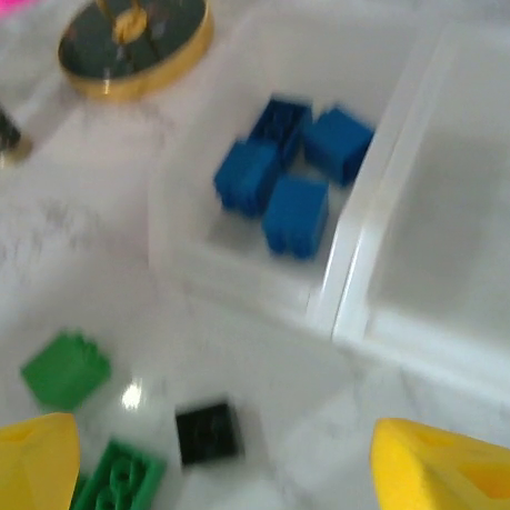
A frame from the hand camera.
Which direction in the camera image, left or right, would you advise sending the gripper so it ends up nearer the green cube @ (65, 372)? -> left
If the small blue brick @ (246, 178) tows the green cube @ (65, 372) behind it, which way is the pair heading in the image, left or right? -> right
